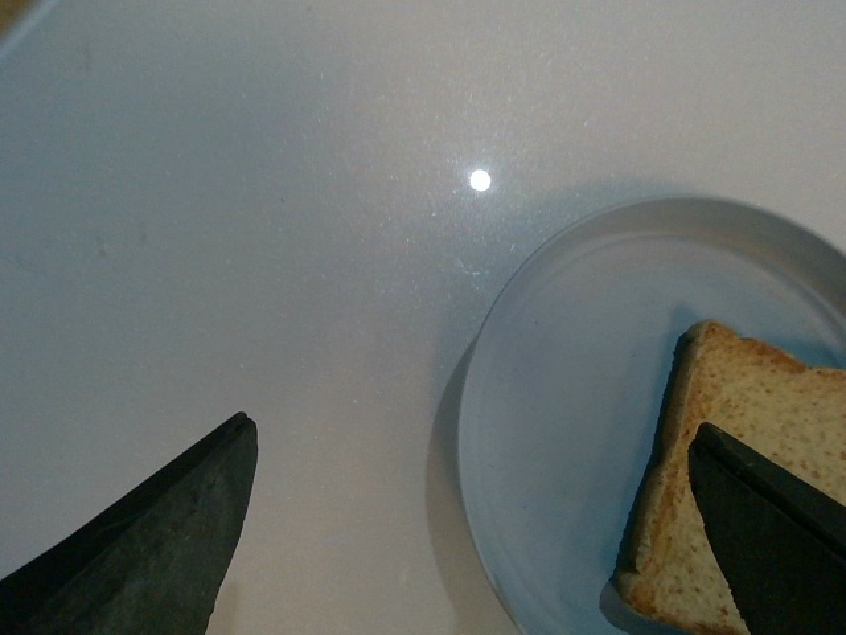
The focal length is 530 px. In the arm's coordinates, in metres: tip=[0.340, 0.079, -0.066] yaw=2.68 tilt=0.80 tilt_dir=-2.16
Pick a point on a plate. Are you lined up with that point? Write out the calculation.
Plate: pixel (571, 360)
Where the gripper would land, going straight down: (401, 451)
Gap right in the picture ≈ 0.069 m
Gap up in the picture ≈ 0.039 m
Picture right, in the arm's axes = (cos(yaw), sin(yaw)) = (cos(2.68), sin(2.68)) = (-0.895, 0.445)
Picture up, in the arm's axes = (-sin(yaw), cos(yaw)) = (-0.445, -0.895)
Move = gap right · picture right + gap up · picture up = 0.069 · (-0.895, 0.445) + 0.039 · (-0.445, -0.895) = (-0.079, -0.004) m
Goal = tip + move = (0.340, 0.079) + (-0.079, -0.004) = (0.261, 0.075) m
Length of the move = √((-0.079)² + (-0.004)²) = 0.079 m
Lined up (within 0.02 m)? 0.079 ≥ 0.02, so no
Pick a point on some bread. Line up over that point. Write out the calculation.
Bread: pixel (735, 382)
Where the gripper would land, going straight down: (401, 451)
Gap right in the picture ≈ 0.126 m
Gap up in the picture ≈ 0.028 m
Picture right, in the arm's axes = (cos(yaw), sin(yaw)) = (cos(2.68), sin(2.68)) = (-0.895, 0.445)
Picture up, in the arm's axes = (-sin(yaw), cos(yaw)) = (-0.445, -0.895)
Move = gap right · picture right + gap up · picture up = 0.126 · (-0.895, 0.445) + 0.028 · (-0.445, -0.895) = (-0.125, 0.031) m
Goal = tip + move = (0.340, 0.079) + (-0.125, 0.031) = (0.215, 0.110) m
Length of the move = √((-0.125)² + 0.031²) = 0.129 m
Lined up already (within 0.02 m)? 0.129 ≥ 0.02, so no
